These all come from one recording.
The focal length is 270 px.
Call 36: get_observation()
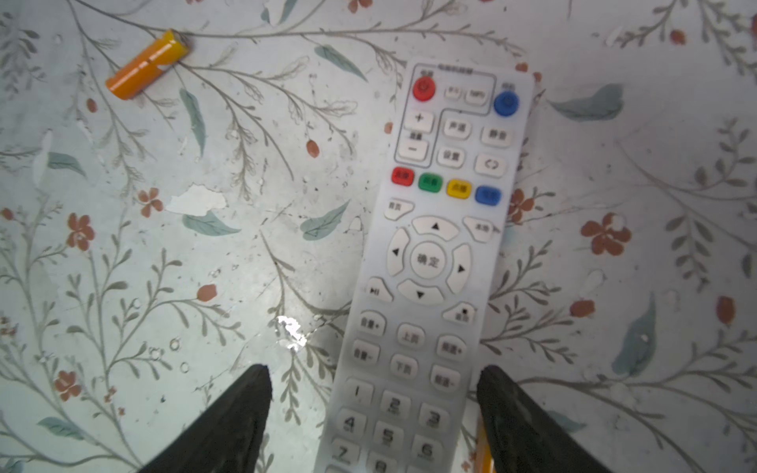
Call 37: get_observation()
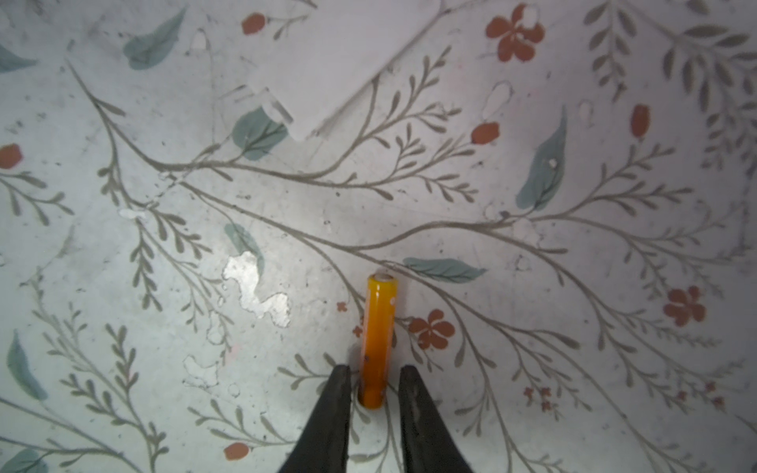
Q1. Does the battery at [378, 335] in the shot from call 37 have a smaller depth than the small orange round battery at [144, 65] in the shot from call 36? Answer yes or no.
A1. Yes

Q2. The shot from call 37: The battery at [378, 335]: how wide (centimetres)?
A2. Around 1.0 cm

